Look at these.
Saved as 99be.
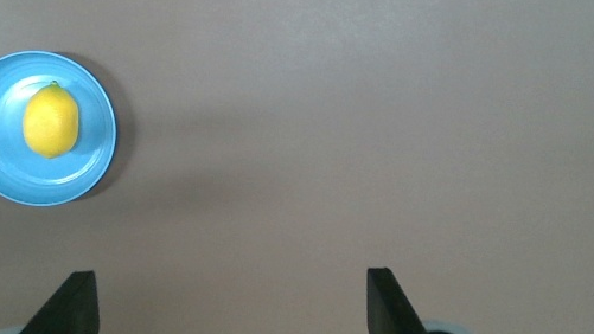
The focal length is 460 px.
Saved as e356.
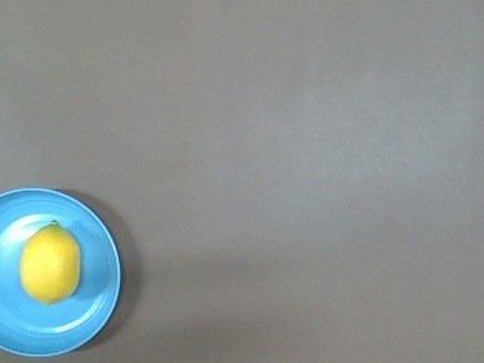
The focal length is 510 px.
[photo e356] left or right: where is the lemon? Left
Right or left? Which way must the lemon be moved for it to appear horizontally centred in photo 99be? Right
